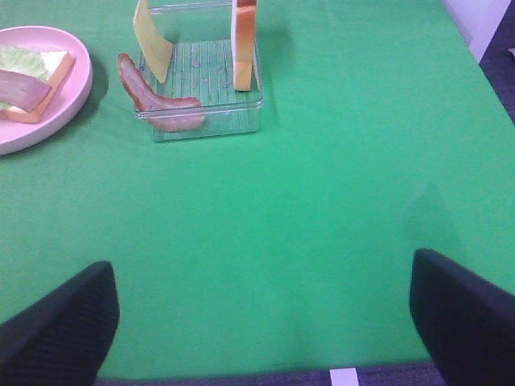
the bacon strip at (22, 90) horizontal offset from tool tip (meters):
left: 0.253
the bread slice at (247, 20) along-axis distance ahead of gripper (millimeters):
337
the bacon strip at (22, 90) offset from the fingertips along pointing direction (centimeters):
35.9
